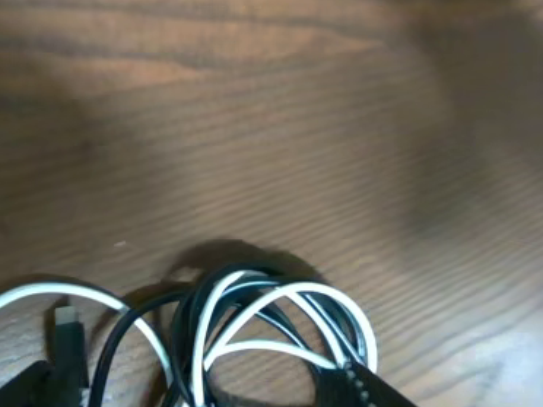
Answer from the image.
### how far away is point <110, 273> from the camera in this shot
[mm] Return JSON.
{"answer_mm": 157}

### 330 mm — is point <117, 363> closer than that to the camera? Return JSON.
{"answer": true}

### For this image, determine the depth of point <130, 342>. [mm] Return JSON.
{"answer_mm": 159}

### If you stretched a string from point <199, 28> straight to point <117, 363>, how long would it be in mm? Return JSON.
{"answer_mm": 132}

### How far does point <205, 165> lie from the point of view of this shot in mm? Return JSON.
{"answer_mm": 184}

